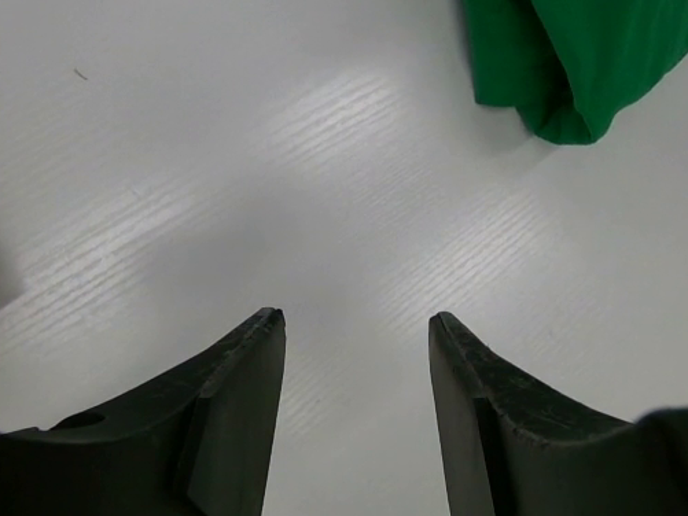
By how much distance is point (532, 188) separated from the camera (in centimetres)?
33.0

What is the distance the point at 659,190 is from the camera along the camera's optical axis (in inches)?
14.18

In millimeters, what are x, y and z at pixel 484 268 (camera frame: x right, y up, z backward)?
(85, -6, -321)

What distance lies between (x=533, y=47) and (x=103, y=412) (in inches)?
11.56

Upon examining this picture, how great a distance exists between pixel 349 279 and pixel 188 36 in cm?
14.9

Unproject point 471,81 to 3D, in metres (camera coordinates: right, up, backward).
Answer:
(0.077, 0.106, -0.318)

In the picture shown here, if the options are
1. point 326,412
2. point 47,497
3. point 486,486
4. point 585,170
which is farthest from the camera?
point 585,170

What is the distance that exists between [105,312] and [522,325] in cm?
23.6

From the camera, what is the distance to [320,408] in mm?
294

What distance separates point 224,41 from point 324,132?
0.068 metres

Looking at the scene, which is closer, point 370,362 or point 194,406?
point 194,406

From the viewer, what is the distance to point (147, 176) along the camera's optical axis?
268 mm

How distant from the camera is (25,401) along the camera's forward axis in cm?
25.4

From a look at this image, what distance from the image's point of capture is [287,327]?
28.8 centimetres

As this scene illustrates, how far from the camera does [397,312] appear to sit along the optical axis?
0.306m

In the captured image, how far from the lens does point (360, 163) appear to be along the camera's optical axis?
298mm

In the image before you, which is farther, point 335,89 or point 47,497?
point 335,89

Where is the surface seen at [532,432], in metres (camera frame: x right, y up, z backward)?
(0.023, -0.021, -0.063)

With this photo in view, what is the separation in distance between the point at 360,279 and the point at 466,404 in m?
0.211

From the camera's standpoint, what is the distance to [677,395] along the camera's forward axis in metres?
0.367

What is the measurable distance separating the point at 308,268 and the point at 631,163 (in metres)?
0.234

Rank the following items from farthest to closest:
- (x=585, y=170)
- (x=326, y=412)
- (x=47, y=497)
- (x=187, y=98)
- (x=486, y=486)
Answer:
(x=585, y=170)
(x=326, y=412)
(x=187, y=98)
(x=486, y=486)
(x=47, y=497)

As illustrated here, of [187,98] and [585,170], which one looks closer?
[187,98]
